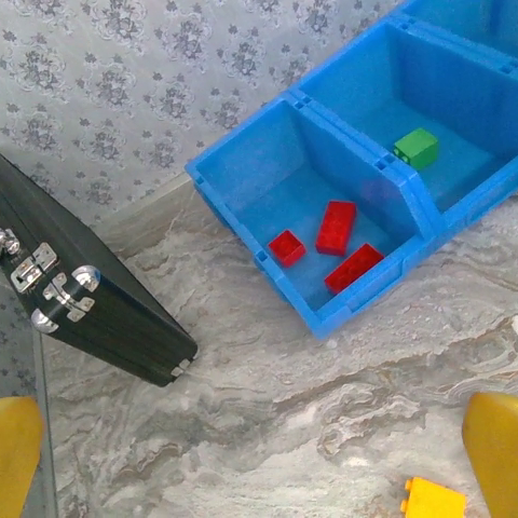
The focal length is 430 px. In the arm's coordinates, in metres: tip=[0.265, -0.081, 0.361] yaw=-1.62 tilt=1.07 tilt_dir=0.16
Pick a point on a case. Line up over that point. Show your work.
Case: at (113, 298)
Spot straight below the gripper: (389, 507)
Offset right in the image: about -0.182 m
Offset up in the image: about 0.146 m
Image right, in the arm's axes = (cos(yaw), sin(yaw)) = (cos(-1.62), sin(-1.62)) = (-0.049, -0.999)
Image up, in the arm's axes = (-sin(yaw), cos(yaw)) = (0.999, -0.049)
Move = offset right * image right + offset up * image up = -0.182 * (-0.049, -0.999) + 0.146 * (0.999, -0.049) = (0.155, 0.175) m
Target = tip + move = (0.265, -0.081) + (0.155, 0.175) = (0.420, 0.094) m
Distance to move = sqrt(0.155^2 + 0.175^2) = 0.234 m
Lined up already (within 0.02 m)? 0.234 >= 0.02, so no
